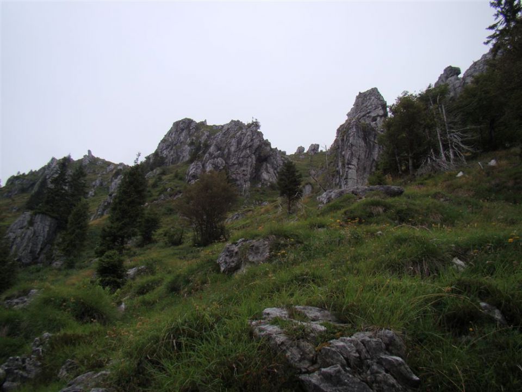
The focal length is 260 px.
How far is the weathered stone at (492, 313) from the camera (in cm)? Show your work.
Endpoints: (478, 303), (506, 323)
Physical size ≈ 37.4 cm
Size in the image = √((506 - 478)² + (323 - 303)²) = 34 px
Distance = focal length · physical size / size in the image = 260 · 37.4 / 34 = 286.0 cm
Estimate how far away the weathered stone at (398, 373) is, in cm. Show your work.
Endpoints: (383, 355), (417, 386)
Physical size ≈ 39.7 cm
Size in the image = √((417 - 383)² + (386 - 355)²) = 46 px
Distance = focal length · physical size / size in the image = 260 · 39.7 / 46 = 224.4 cm
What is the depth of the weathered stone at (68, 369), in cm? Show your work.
Endpoints: (74, 360), (60, 380)
Physical size ≈ 35.0 cm
Size in the image = √((74 - 60)² + (380 - 360)²) = 24 px
Distance = focal length · physical size / size in the image = 260 · 35.0 / 24 = 379.2 cm
